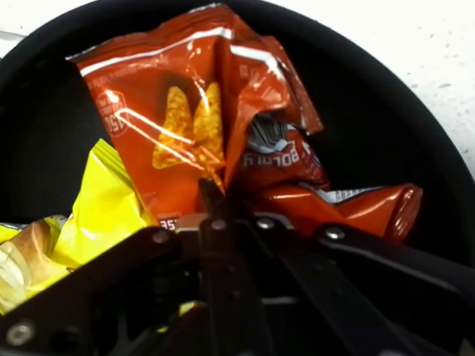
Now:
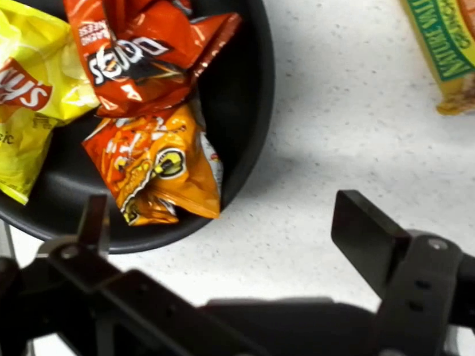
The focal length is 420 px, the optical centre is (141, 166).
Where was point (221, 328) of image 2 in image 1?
on the gripper
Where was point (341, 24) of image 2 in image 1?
out of view
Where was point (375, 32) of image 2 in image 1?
out of view
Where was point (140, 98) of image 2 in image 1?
hidden
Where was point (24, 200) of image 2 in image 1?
out of view
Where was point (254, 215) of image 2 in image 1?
out of view
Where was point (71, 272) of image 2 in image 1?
on the gripper
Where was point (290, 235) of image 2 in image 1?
out of view
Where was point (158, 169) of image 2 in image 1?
out of view
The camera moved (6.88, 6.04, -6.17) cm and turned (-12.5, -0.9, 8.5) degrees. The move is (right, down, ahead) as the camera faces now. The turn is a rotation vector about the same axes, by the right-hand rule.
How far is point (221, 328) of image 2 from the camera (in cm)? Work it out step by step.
Match in image 1: it moves with the camera, so can't triangulate
Depth ~ 7.9 cm
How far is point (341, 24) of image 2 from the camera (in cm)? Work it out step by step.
Match in image 1: out of view, so can't triangulate
Depth ~ 26.7 cm
